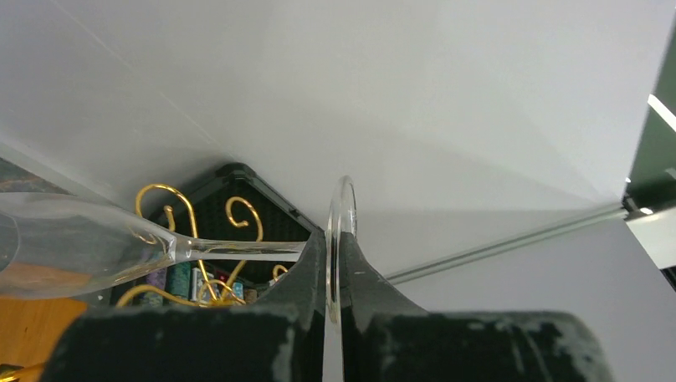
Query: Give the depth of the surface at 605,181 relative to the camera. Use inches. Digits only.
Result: 32.4
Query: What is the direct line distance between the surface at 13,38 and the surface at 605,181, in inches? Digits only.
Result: 42.7
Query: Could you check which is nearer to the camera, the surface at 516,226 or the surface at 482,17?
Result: surface at 482,17
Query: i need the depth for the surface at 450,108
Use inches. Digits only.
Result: 23.7
